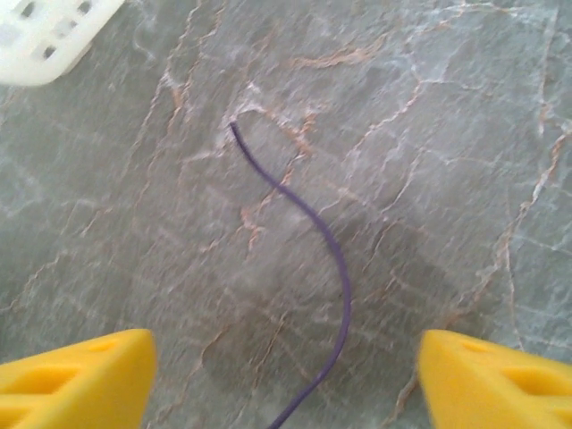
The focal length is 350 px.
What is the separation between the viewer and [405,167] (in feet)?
0.341

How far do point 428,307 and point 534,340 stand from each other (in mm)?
28

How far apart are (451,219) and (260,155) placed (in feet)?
0.200

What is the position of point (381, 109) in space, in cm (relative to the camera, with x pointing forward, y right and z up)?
(10.6, 3.0, 3.2)

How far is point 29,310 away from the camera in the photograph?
0.133 meters

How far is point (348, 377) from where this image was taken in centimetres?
10.5

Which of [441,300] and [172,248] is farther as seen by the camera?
[172,248]

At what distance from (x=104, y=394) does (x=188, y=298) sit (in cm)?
4.9

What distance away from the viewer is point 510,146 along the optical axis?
0.321ft

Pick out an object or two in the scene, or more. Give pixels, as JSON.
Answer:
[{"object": "dark purple cable", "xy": [340, 261]}]

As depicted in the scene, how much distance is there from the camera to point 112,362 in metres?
0.073

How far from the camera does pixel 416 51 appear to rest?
4.13 inches

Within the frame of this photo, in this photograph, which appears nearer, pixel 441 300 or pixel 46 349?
pixel 441 300

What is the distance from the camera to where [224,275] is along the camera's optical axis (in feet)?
0.378

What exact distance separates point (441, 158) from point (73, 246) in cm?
13.0

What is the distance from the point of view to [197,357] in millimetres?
116

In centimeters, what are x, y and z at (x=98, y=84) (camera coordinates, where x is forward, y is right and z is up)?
(13.0, -6.8, 4.9)

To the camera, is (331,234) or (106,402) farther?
(331,234)
